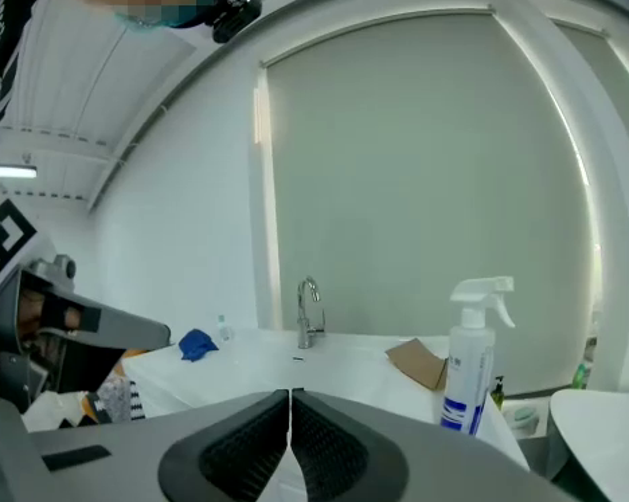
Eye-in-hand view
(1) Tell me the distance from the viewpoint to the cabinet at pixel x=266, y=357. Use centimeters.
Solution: About 62.0 cm
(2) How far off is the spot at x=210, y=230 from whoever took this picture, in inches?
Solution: About 39.8 in
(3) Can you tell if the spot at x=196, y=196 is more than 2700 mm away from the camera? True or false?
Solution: False
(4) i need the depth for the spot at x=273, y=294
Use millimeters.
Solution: About 974 mm
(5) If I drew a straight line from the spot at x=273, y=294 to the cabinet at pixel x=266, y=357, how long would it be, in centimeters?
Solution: About 38.8 cm
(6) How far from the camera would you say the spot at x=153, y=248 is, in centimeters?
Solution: About 127.4 cm
